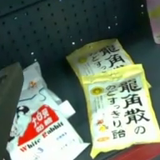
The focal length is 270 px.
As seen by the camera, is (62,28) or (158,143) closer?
(158,143)

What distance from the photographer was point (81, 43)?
675mm

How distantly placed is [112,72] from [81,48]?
0.122 metres

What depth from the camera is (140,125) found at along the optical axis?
0.486m

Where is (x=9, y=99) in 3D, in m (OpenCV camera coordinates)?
(-0.027, 0.008, 0.112)

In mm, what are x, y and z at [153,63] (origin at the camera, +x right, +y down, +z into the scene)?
(167, -36, 610)

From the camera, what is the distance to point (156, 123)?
48.5 centimetres

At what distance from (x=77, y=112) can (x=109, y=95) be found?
0.239 ft

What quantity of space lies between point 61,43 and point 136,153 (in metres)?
0.312

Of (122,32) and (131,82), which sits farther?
(122,32)

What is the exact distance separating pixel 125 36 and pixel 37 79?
0.255 metres

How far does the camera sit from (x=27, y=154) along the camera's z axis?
48.9 centimetres

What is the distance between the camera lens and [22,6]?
1.837 feet

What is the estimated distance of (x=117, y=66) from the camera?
60.1 cm

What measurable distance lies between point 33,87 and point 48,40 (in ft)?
0.407

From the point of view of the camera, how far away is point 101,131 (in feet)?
1.616

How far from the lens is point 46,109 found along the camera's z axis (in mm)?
526

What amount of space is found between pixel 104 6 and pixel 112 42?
89mm

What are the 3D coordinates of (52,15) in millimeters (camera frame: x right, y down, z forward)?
(-56, -137, 598)

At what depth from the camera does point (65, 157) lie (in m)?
0.487

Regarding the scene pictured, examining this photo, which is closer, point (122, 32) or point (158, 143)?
point (158, 143)
